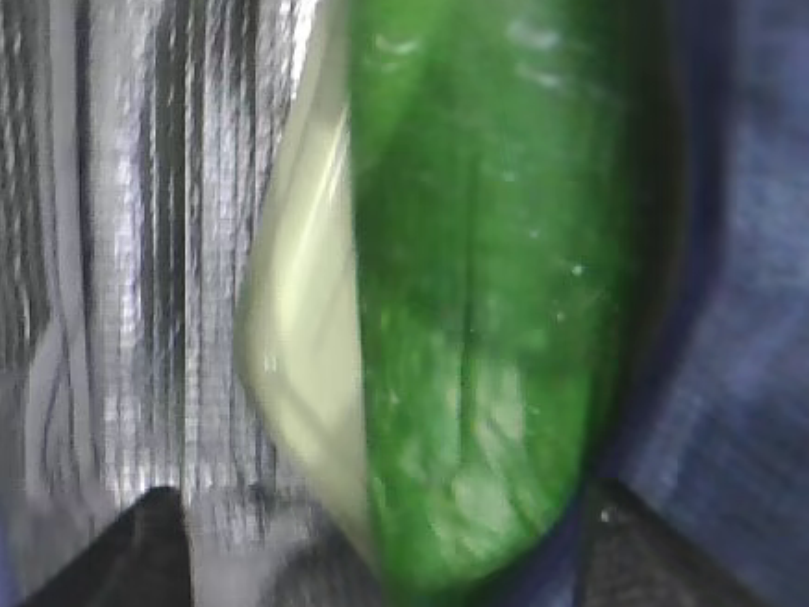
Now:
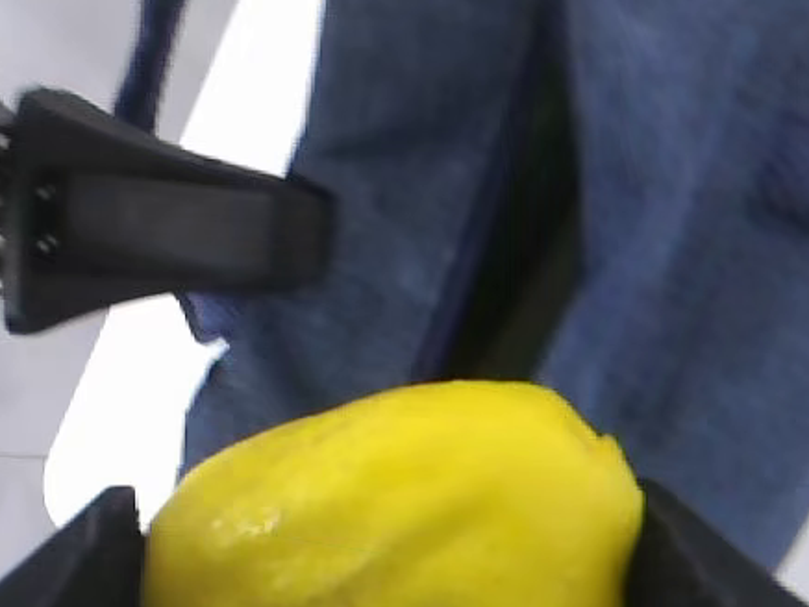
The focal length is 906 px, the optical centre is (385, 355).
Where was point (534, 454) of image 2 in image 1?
out of view
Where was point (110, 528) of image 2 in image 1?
on the gripper
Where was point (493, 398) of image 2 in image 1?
out of view
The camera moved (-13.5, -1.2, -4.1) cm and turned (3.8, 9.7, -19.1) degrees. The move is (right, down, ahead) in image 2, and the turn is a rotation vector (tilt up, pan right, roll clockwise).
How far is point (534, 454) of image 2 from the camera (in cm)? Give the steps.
Match in image 1: out of view, so can't triangulate
Estimated depth ~ 10.5 cm
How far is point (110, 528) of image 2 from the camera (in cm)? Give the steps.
Match in image 1: it moves with the camera, so can't triangulate
Estimated depth ~ 10.2 cm
